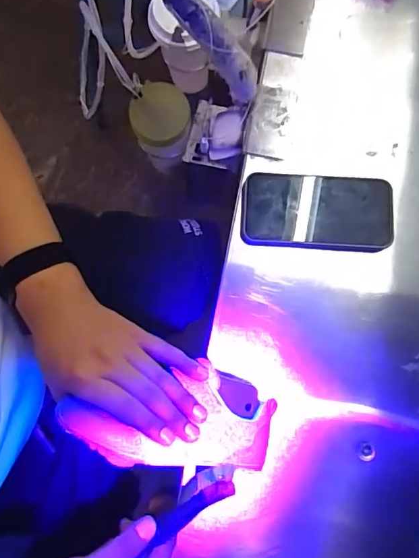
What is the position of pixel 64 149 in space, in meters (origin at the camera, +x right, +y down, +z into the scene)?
(-0.442, -0.394, 1.337)

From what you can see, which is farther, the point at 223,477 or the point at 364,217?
the point at 364,217

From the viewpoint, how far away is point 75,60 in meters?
1.496

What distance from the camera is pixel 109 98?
133.6 cm

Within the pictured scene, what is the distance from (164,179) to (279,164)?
879 mm

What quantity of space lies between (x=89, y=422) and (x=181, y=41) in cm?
46.4

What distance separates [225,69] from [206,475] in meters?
0.400

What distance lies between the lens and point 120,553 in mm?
365

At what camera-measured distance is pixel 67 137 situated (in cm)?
134.9

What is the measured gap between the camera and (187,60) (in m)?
0.623

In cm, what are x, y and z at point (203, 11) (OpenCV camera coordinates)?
(-0.5, -24.5, 39.8)

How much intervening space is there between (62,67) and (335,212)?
4.523ft

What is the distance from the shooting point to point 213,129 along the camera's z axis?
564 mm

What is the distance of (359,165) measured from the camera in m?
0.499

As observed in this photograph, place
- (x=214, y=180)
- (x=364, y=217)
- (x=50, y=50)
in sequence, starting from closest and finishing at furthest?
(x=364, y=217)
(x=214, y=180)
(x=50, y=50)

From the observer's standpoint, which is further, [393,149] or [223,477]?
[393,149]

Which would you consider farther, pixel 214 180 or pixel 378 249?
pixel 214 180

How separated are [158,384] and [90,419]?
0.059 meters

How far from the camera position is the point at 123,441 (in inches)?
13.37

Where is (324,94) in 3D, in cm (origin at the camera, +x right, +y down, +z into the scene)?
(13.5, -21.8, 51.4)

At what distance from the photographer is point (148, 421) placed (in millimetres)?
344

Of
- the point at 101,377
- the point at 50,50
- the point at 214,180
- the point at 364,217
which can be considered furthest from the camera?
the point at 50,50

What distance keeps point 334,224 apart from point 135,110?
27.9 centimetres
